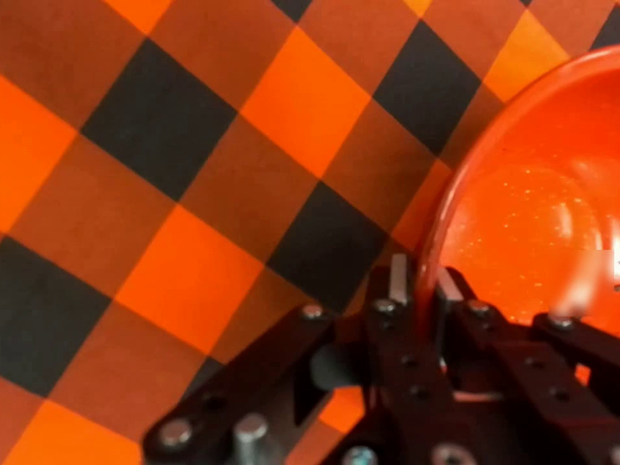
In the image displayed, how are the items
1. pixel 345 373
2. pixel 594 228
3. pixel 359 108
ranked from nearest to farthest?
pixel 345 373 < pixel 359 108 < pixel 594 228

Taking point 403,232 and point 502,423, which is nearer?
point 502,423

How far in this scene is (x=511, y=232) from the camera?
0.676ft

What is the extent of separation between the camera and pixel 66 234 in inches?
6.39

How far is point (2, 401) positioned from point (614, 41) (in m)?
0.302

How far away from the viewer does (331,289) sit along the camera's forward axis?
194 mm

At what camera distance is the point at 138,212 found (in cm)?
16.9

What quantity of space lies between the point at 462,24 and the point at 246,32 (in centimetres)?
9.4

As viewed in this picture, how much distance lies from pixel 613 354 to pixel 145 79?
0.160 meters

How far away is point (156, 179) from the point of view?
0.169 m

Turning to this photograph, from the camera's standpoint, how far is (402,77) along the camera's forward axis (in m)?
0.195

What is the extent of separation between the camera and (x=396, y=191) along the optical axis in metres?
0.199

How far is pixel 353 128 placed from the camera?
191 millimetres

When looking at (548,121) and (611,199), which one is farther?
(611,199)

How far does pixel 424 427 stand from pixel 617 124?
16.2 centimetres

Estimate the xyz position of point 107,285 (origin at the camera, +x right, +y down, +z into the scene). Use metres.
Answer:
(-0.071, 0.019, 0.168)

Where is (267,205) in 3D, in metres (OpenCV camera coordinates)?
(-0.016, -0.010, 0.182)

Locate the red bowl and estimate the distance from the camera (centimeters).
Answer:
(593, 194), 20.7 centimeters
